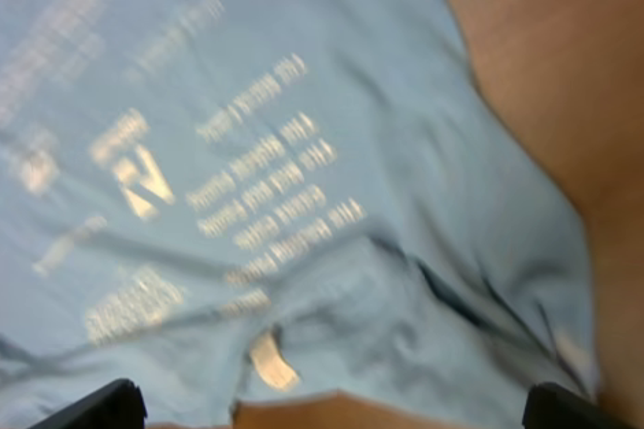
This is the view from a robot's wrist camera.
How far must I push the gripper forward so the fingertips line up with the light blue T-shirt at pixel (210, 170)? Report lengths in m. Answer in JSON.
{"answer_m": 0.222}
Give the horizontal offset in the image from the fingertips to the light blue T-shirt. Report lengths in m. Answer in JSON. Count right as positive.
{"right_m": -0.085}
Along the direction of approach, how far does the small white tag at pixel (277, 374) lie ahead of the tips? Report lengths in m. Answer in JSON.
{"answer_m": 0.163}
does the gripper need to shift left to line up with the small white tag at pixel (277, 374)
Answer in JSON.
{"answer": true}
